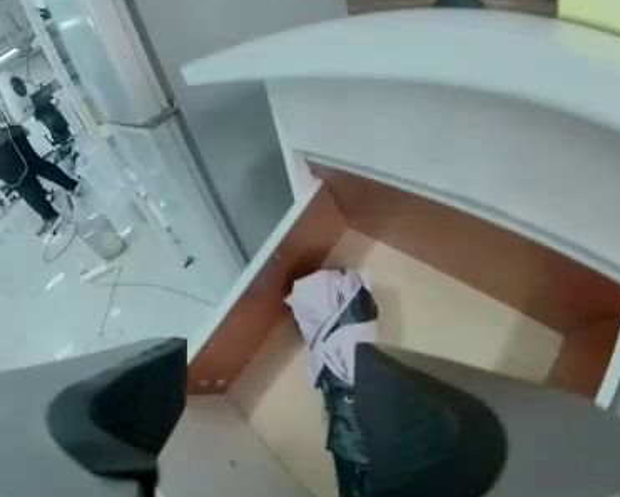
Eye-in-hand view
### Depth reading at pixel column 52, row 295 in m?
0.999 m

### Tell me how far into the scene pixel column 263, row 347 sits, measured from the camera. (Unit: m)
0.298 m

### Report the point-to-point distance between pixel column 400, row 215 and pixel column 346, row 173. (Unit: m)
0.065 m

### i need the depth for the open wooden drawer @ column 482, row 313
(Unit: m)
0.243 m

### If I'm looking through this camera, how far away is pixel column 383, row 320 in m?
0.278 m

